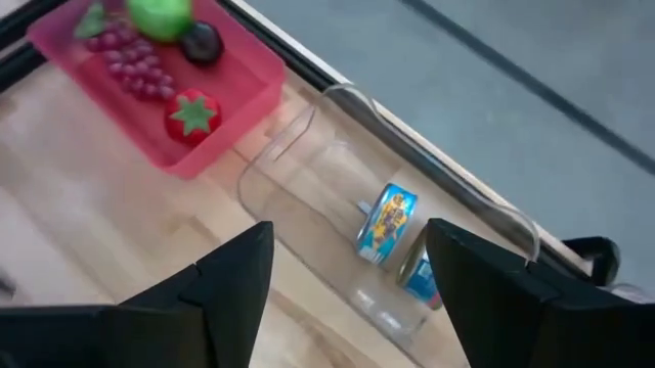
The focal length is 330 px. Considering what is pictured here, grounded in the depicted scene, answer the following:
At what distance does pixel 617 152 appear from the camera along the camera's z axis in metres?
1.446

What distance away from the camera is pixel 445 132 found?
1414mm

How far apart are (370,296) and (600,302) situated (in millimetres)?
340

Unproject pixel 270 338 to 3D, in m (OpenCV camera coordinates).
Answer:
(-0.060, 0.171, 0.360)

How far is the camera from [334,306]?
14.73 inches

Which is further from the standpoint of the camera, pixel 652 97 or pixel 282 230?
pixel 652 97

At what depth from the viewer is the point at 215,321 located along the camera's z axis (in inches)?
2.46

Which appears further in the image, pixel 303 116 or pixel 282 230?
pixel 303 116

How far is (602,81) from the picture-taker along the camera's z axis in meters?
1.560

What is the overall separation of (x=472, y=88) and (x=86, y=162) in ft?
4.918

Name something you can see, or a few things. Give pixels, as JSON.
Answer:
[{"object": "clear bin", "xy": [306, 194]}]

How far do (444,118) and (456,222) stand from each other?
1.128 metres

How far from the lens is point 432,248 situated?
0.108 meters

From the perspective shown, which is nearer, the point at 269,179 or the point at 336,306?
the point at 336,306

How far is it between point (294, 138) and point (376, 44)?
126.4cm

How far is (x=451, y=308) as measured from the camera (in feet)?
0.313

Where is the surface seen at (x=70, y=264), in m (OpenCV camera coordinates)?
(-0.286, 0.093, 0.368)

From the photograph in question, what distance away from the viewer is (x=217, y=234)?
39.0 cm
